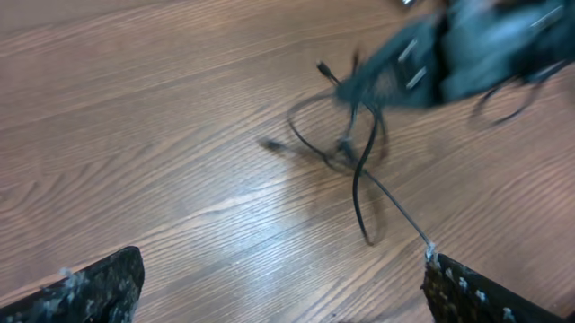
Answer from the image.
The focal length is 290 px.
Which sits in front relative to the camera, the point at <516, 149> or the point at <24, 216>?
the point at <24, 216>

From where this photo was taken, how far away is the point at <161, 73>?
46.2 cm

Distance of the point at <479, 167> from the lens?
50.3 cm

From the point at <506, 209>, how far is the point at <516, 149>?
12.6 cm

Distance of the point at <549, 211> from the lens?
49.8 cm

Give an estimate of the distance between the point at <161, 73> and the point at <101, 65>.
9.0 cm

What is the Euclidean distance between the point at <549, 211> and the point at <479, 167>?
14.0 cm

